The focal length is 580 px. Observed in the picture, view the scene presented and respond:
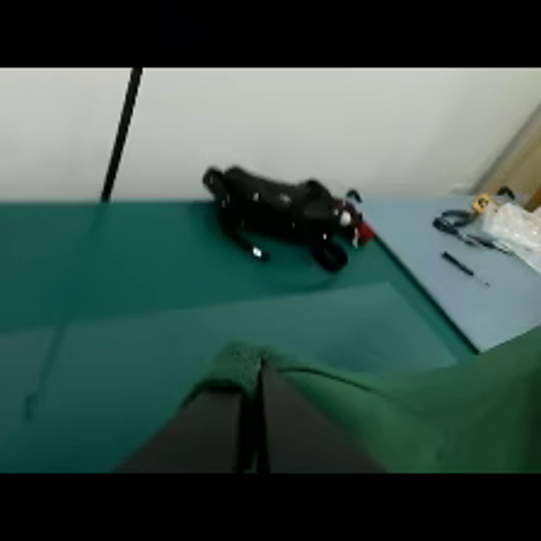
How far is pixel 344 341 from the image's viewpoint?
105.2 centimetres

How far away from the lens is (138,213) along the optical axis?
3.692ft

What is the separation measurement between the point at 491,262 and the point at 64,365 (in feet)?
3.817

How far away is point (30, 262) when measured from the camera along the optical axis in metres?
0.913

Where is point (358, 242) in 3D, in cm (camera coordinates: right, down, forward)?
(24.4, -8.5, 133.3)

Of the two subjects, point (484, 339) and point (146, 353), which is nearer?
point (146, 353)

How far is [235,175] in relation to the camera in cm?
119.1

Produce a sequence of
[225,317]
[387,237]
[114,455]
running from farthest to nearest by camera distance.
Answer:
[387,237] → [225,317] → [114,455]

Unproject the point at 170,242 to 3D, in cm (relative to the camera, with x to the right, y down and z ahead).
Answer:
(-15.3, -7.0, 108.9)

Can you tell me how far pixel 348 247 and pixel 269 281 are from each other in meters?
0.288

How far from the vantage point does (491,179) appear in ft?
7.260

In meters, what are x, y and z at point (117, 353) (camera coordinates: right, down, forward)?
(-0.194, 0.106, 0.835)

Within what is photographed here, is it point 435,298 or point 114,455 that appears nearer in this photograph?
point 114,455

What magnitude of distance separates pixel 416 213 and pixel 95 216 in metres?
0.904

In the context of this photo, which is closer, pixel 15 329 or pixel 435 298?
pixel 15 329

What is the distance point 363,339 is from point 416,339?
0.134m

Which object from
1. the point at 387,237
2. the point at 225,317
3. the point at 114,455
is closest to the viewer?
the point at 114,455

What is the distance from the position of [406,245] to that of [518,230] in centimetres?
46.4

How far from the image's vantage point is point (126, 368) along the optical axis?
2.696ft

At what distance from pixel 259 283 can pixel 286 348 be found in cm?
16.4

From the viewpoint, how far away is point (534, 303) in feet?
4.712

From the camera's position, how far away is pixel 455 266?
1430 millimetres

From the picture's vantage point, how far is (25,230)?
967mm
